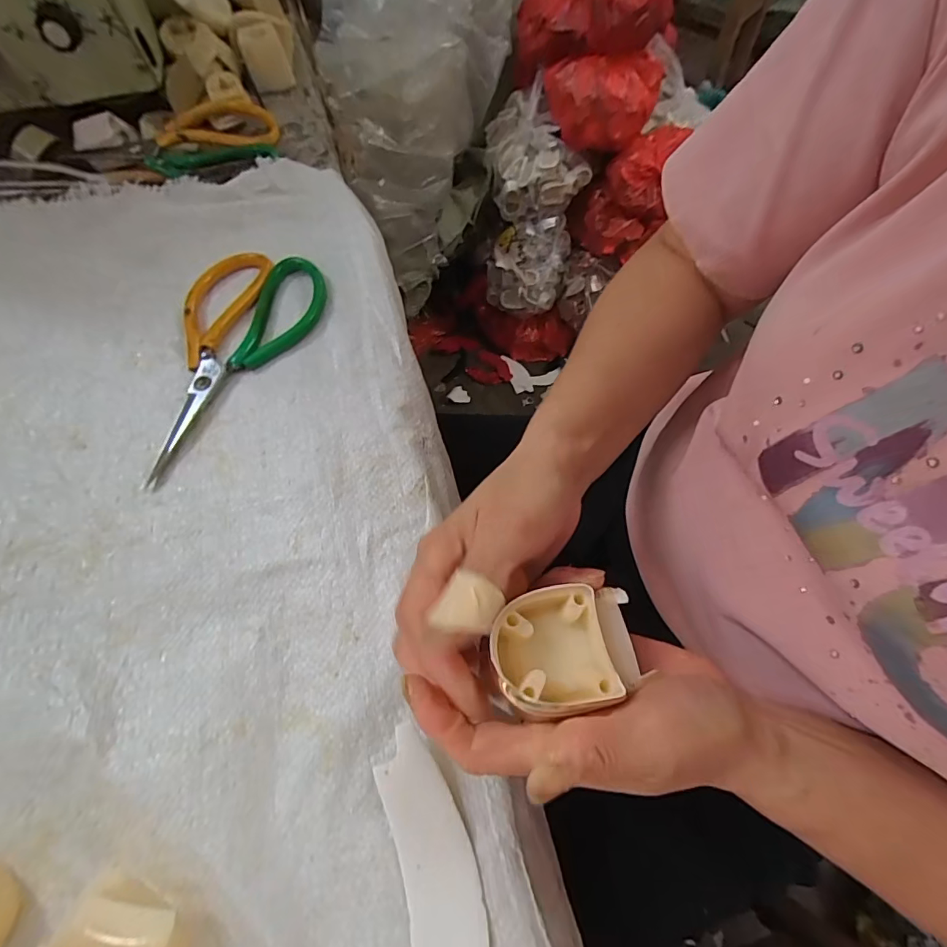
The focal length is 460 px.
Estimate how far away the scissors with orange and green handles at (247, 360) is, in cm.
33.0
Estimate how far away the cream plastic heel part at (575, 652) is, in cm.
18.9
